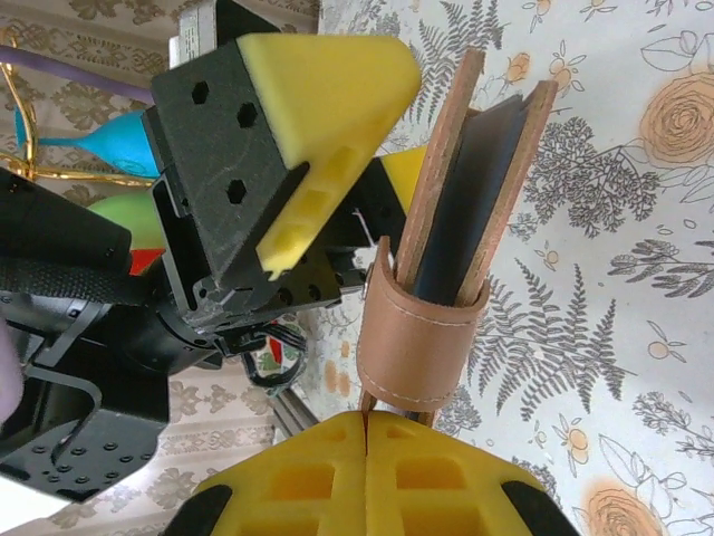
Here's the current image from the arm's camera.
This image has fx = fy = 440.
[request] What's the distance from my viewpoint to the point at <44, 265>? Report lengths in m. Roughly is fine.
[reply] Its depth is about 0.16m.
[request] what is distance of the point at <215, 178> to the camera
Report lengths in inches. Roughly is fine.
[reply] About 4in.
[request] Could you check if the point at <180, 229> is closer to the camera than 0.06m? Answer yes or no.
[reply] No.
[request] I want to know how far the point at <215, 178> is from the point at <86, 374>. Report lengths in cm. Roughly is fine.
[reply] It's about 15cm.
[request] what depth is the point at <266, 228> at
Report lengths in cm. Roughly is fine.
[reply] It's 10cm away.
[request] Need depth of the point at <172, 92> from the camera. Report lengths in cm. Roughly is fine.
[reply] 11cm or so.
